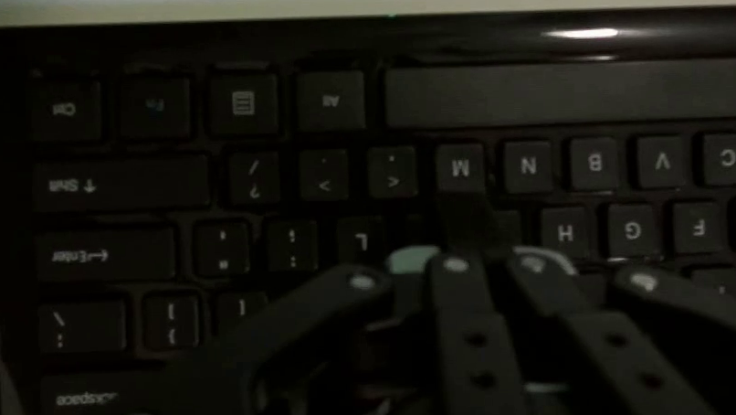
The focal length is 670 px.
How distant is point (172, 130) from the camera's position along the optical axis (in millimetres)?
178

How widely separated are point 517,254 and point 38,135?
127 millimetres

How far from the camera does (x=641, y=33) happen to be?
193 mm

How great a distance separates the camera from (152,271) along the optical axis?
7.07 inches

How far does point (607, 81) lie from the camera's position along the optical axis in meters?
0.190

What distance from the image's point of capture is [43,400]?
17.9 cm

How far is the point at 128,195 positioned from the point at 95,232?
0.044 feet

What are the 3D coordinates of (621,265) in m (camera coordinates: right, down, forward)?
(0.071, 0.016, 0.194)

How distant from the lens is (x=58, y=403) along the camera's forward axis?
0.179 meters

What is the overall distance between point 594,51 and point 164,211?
128 mm

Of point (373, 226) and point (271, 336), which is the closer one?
point (271, 336)

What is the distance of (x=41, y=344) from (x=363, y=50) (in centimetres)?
11.8

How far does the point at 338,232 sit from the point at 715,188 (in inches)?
4.27

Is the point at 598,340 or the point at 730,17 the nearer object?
the point at 598,340

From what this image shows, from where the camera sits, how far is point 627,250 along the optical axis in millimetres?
193

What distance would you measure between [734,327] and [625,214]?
0.084 m

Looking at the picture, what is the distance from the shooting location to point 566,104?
0.621ft

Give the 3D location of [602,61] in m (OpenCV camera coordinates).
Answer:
(0.066, -0.041, 0.191)

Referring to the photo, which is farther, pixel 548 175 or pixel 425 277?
pixel 548 175

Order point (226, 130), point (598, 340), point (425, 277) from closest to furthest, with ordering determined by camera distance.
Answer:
point (598, 340) → point (425, 277) → point (226, 130)

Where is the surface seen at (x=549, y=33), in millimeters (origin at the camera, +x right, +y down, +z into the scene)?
(51, -49, 190)

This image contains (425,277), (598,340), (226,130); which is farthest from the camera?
(226,130)

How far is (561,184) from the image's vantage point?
19.2 centimetres
